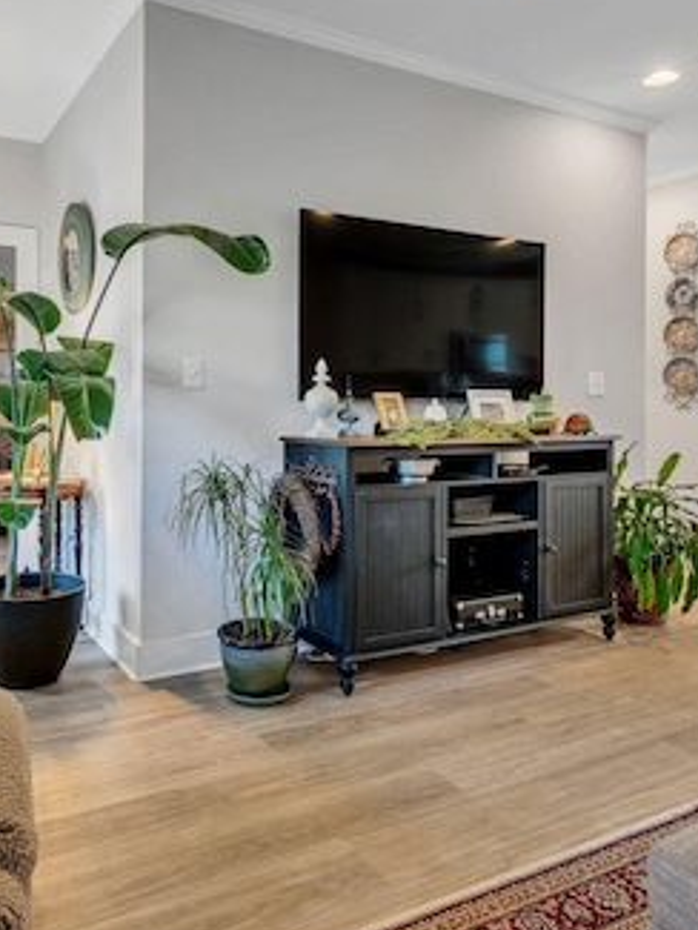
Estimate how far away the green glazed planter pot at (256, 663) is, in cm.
281.8
